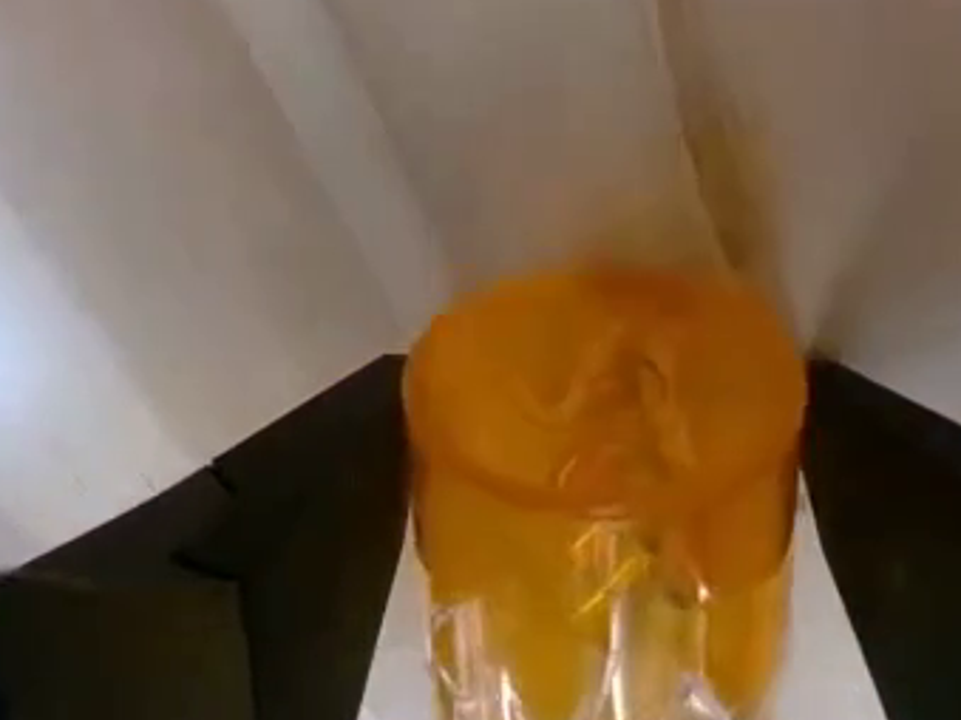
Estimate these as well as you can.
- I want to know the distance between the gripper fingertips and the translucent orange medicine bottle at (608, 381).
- 0.9 inches
